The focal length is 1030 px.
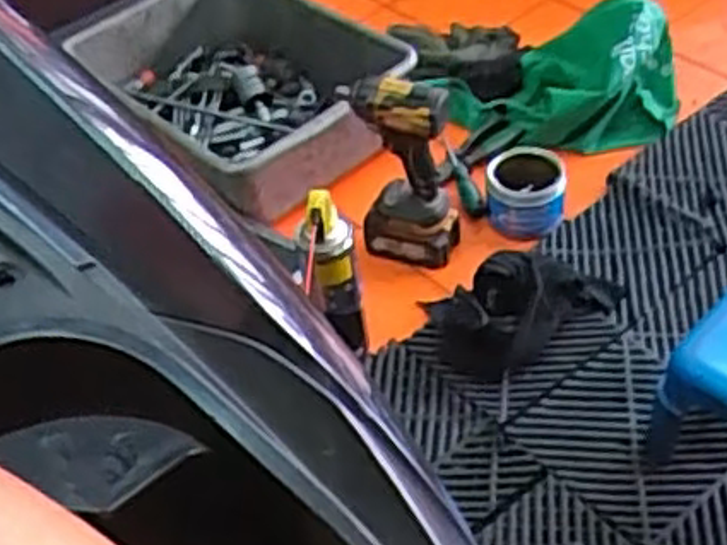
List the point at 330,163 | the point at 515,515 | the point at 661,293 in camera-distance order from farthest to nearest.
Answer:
the point at 330,163 > the point at 661,293 > the point at 515,515

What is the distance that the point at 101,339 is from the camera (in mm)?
291

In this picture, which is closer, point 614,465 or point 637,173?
point 614,465

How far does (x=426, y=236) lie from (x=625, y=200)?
0.953ft

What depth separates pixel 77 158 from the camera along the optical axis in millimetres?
334

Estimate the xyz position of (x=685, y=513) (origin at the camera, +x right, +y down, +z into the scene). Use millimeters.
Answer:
(329, 247, 1043)

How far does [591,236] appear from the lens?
137.1cm

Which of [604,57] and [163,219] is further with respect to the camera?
[604,57]

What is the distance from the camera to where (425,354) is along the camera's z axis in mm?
1233

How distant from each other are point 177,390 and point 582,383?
0.944 m

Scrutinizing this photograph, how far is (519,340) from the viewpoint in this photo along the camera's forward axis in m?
1.200

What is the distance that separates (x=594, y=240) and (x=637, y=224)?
0.067 m

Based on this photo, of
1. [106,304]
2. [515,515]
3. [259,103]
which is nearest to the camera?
[106,304]

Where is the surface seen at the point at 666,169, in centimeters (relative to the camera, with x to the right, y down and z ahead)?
(42.0, -14.2, 143.1)

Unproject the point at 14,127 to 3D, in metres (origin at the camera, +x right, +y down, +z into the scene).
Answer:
(-0.113, -0.047, 0.339)

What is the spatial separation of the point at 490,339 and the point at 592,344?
0.404 ft

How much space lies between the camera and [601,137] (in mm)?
1512

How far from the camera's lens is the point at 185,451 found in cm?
29.3

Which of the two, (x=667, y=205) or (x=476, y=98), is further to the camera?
(x=476, y=98)

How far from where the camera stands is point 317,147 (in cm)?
139.3

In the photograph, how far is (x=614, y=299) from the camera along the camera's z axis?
4.197 feet

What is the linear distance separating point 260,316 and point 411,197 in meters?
1.009

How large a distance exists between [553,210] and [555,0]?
63.7 cm
